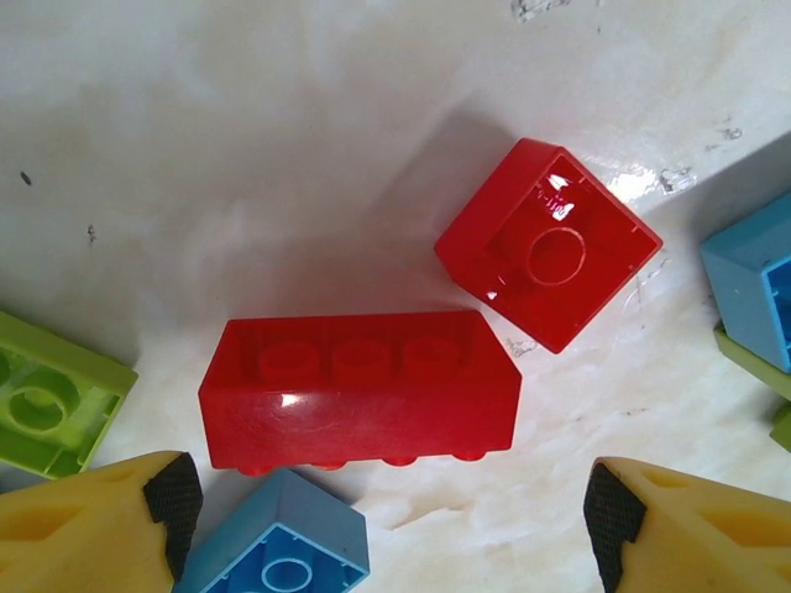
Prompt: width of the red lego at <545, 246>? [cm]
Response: 3.6 cm

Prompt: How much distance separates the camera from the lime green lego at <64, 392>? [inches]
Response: 4.3 in

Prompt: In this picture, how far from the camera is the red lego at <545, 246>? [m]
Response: 0.100 m

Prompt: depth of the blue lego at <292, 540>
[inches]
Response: 4.9 in

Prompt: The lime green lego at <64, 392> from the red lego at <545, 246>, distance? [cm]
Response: 11.2 cm

